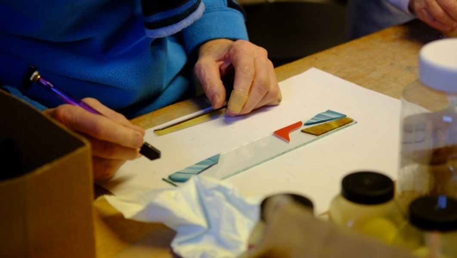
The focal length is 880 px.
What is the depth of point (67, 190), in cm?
77.3
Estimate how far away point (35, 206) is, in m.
0.754
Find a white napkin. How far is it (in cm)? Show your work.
Location: (196, 215)
Edges: (105, 196), (252, 226)
Apparent size = sqrt((252 - 105)^2 + (226 - 196)^2) = 150 px
Physical size ≈ 14.7 cm
Distance from the camera = focal length * physical size / apparent size = 880 * 14.7 / 150 = 86.2 cm
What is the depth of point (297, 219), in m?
0.705
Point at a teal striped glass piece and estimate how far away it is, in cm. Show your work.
Location: (193, 169)
Edges: (171, 179), (220, 155)
Apparent size = sqrt((220 - 171)^2 + (179 - 155)^2) = 55 px
Physical size ≈ 6.1 cm
Distance from the camera = focal length * physical size / apparent size = 880 * 6.1 / 55 = 97.6 cm
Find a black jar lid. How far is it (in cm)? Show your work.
Location: (367, 187)
Edges: (341, 185), (393, 189)
Apparent size = sqrt((393 - 341)^2 + (189 - 185)^2) = 52 px
Physical size ≈ 4.6 cm
Distance from the camera = focal length * physical size / apparent size = 880 * 4.6 / 52 = 77.8 cm
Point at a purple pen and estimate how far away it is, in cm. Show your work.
Location: (78, 102)
Edges: (29, 68), (159, 157)
Apparent size = sqrt((159 - 29)^2 + (157 - 68)^2) = 158 px
Physical size ≈ 17.4 cm
Distance from the camera = focal length * physical size / apparent size = 880 * 17.4 / 158 = 96.9 cm
